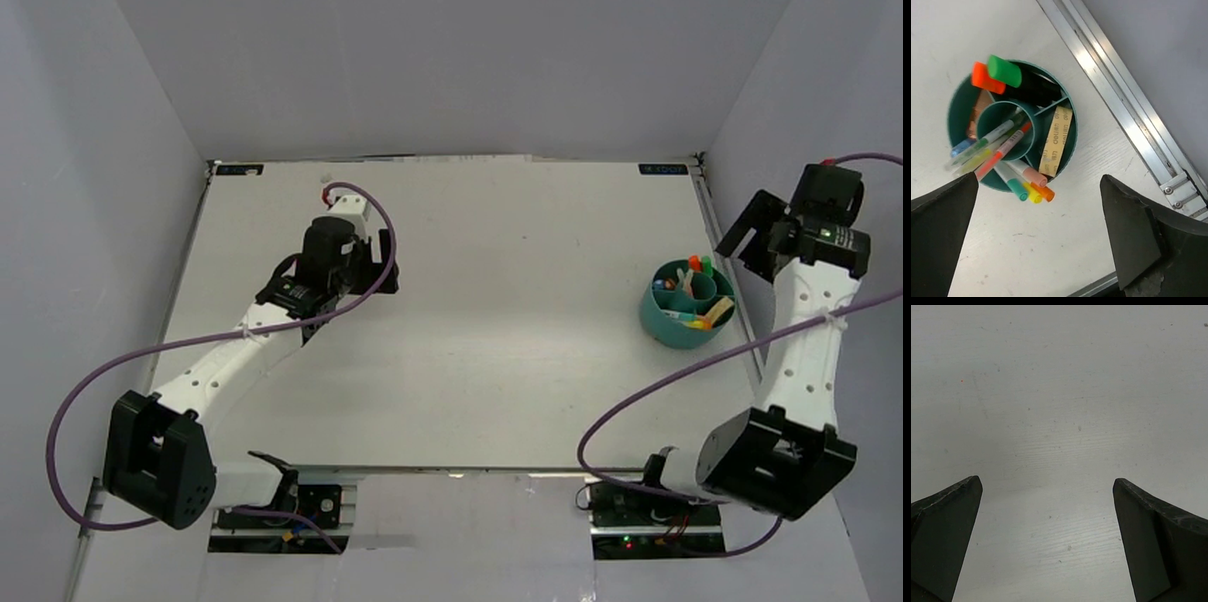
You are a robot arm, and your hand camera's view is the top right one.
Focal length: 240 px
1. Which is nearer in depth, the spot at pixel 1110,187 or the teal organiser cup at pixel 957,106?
The spot at pixel 1110,187
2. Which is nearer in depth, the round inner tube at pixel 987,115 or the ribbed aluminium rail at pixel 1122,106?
The round inner tube
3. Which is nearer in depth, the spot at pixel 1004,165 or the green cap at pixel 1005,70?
The green cap at pixel 1005,70
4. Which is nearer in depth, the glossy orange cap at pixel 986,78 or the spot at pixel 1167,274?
The spot at pixel 1167,274
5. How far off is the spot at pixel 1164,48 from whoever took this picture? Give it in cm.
24.8 cm
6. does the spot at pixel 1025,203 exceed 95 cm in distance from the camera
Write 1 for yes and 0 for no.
0
